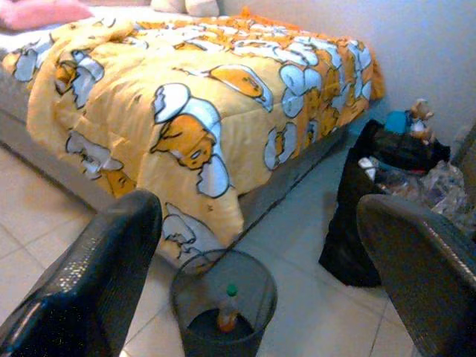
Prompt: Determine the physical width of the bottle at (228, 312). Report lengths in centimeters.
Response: 5.1 centimeters

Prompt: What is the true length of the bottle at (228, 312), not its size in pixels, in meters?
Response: 0.127 meters

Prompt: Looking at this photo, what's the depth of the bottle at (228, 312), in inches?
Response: 31.7 inches

